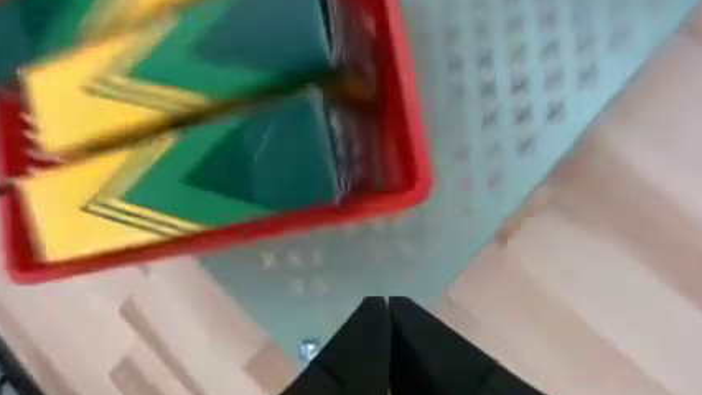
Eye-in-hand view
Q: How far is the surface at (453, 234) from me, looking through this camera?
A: The camera is 20 centimetres from the surface at (453, 234).
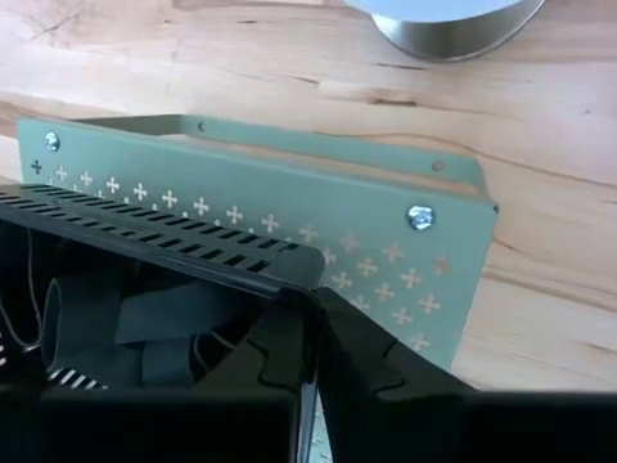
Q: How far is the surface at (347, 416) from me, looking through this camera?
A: The camera is 7 centimetres from the surface at (347, 416).
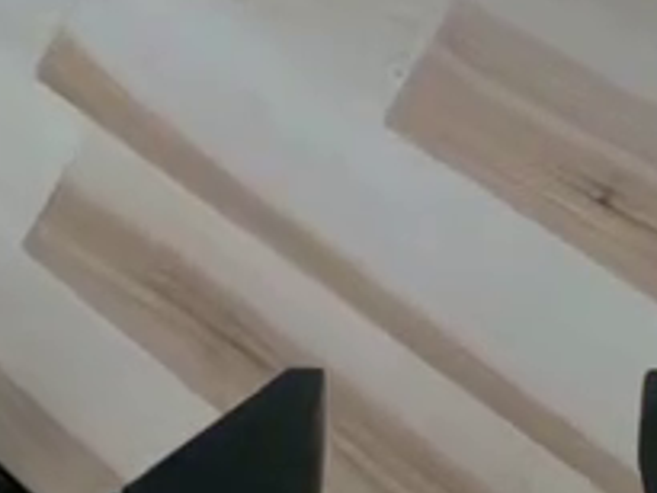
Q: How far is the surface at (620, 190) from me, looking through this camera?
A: The camera is 25 centimetres from the surface at (620, 190).
